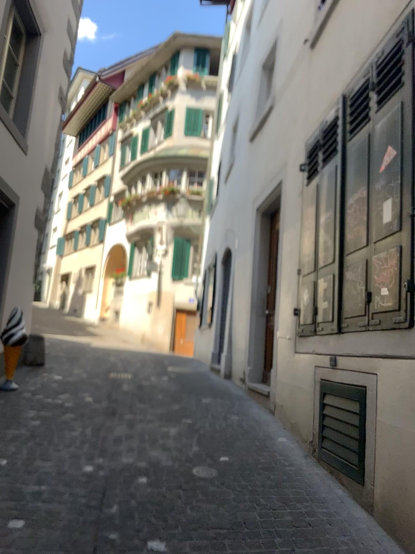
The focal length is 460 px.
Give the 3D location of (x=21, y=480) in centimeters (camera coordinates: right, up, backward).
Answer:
(-122, -134, -302)

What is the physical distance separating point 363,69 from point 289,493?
318 cm

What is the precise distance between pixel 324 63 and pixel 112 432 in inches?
159

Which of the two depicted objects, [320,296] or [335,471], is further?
[320,296]

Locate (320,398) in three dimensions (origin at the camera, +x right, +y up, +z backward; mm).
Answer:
(939, -1033, -3900)

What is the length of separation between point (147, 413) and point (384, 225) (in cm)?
313

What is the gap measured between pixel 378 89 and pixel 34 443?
372cm

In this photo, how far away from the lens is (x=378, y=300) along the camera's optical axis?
9.85 ft

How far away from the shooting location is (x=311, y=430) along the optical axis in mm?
3988

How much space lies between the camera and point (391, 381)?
9.05 ft

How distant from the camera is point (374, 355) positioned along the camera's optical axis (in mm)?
3023

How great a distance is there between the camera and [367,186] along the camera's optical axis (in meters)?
3.28

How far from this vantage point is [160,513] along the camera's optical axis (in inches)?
109

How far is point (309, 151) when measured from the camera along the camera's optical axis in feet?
15.4

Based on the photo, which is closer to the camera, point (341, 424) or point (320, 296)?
point (341, 424)

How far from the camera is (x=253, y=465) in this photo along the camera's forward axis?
3.58m

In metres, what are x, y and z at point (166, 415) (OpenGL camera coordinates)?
(-0.44, -1.46, -4.83)

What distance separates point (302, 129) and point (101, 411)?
365cm

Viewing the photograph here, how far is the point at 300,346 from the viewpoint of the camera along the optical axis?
4.47m

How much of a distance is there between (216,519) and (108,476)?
0.90m
